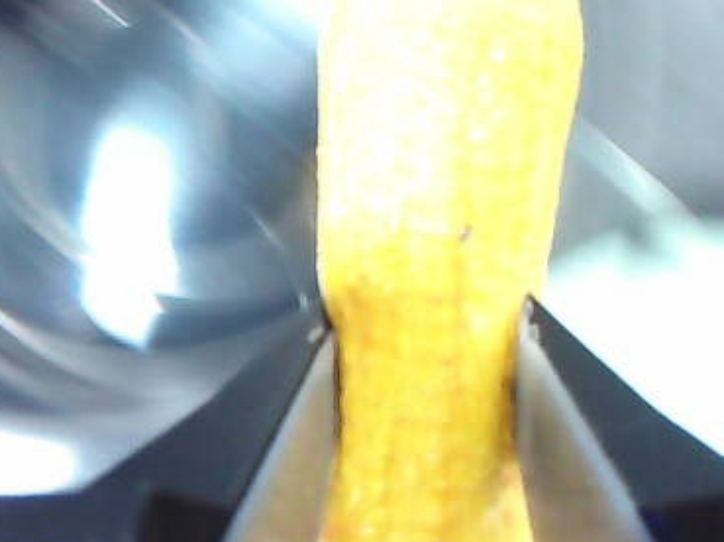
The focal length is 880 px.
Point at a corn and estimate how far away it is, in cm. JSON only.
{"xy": [452, 52], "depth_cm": 11.8}
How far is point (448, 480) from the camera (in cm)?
11.6
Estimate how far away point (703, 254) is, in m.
0.331
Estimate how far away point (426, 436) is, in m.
0.116
